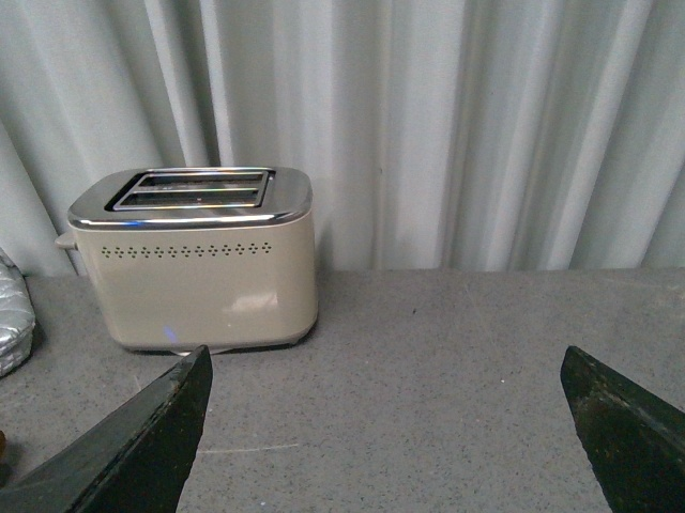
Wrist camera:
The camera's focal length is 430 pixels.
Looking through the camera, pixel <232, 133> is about 0.584 m away.
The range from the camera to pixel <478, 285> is 0.641 m.
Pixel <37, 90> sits 0.548 m from the camera.
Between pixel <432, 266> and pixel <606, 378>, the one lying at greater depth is pixel <432, 266>.
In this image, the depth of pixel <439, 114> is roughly 0.554 m.
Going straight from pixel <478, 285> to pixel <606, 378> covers 0.576 m.
